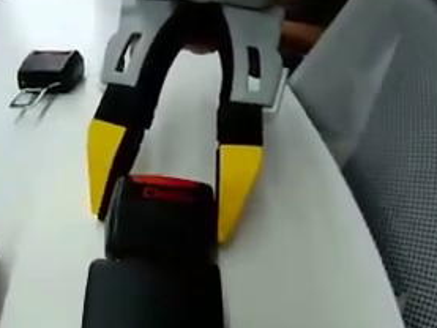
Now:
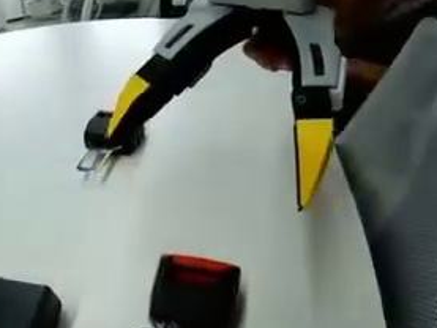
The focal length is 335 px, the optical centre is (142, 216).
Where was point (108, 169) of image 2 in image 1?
[45, 107]
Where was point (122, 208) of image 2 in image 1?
[61, 143]
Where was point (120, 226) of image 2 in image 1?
[60, 160]
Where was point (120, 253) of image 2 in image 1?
[62, 187]
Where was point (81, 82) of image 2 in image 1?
[12, 38]
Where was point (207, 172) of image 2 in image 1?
hidden
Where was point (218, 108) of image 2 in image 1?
hidden
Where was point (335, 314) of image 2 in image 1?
[320, 239]
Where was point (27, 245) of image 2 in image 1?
out of view
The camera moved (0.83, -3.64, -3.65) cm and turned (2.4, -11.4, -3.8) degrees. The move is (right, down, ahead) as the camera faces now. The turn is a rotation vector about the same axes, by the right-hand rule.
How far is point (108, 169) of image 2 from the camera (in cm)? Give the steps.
Same point in image 1: (45, 107)
Lens distortion: too large to triangulate
Depth ≈ 29.9 cm
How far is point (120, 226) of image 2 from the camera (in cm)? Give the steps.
Same point in image 1: (60, 160)
Lens distortion: small
With the camera's turn undone = (60, 160) rotated by (-2.4, 11.4, 3.8) degrees = (132, 173)
Disparity in y = 173 − 226 = -53 px
Pixels from centre = 173 − 216 = -43 px
Depth = (focal length × move down − pixels from centre × move ahead) ÷ disparity = (335 × (-3.64) − (-43) × (-3.65)) ÷ (-53) = (-1219.4 − 156.95) ÷ (-53) = -1376.35 ÷ (-53) = 26.0 cm
